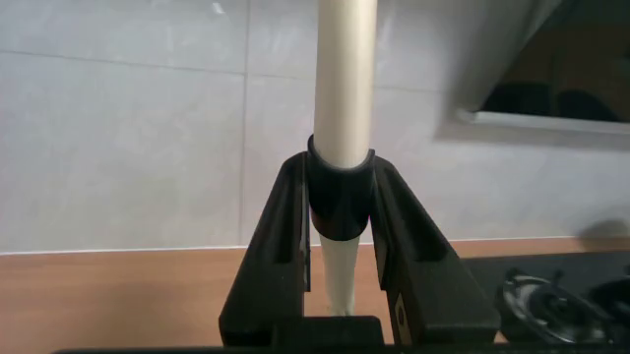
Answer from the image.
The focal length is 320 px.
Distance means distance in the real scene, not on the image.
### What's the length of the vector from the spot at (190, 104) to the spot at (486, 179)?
around 30.1 in

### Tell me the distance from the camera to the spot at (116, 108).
around 22.8 in

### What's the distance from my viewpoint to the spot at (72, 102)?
around 21.9 in

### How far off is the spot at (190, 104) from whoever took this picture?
around 23.9 in

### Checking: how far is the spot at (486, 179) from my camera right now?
around 34.2 in

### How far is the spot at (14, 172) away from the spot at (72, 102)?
around 7.3 in

